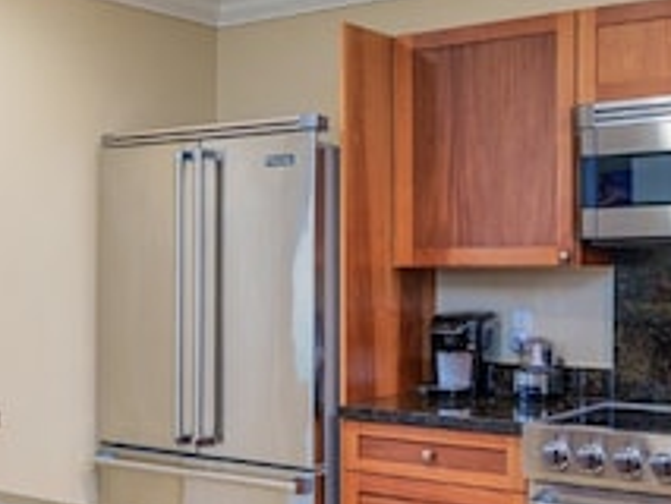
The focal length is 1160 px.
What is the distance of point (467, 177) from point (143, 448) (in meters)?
1.48

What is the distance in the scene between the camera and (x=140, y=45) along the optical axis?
4.42 metres

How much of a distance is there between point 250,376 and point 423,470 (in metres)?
0.69

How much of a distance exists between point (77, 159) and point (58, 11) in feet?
1.75

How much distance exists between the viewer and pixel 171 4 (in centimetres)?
452

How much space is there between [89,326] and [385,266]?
1.14 metres

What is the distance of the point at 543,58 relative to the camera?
3737mm

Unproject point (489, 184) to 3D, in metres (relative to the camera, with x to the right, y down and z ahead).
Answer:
(0.48, -0.22, 3.81)

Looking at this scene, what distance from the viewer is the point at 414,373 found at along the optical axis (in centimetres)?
409

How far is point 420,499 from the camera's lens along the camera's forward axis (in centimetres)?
349

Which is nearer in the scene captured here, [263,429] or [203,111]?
[263,429]

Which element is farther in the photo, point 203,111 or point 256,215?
point 203,111

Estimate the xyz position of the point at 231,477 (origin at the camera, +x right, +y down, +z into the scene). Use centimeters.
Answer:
(-35, 75, 383)

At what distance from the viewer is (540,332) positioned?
402cm

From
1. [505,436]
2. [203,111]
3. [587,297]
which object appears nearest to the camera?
[505,436]

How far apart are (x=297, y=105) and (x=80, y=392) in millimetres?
1390

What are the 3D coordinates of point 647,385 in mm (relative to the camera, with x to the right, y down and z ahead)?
(978, 429, 3820)

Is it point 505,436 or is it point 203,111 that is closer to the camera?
point 505,436

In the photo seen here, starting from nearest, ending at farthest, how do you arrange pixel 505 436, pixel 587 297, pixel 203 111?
pixel 505 436
pixel 587 297
pixel 203 111

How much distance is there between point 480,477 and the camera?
336cm

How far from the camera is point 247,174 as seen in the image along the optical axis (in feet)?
12.6

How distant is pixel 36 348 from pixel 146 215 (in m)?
0.62

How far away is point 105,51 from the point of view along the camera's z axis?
14.0ft
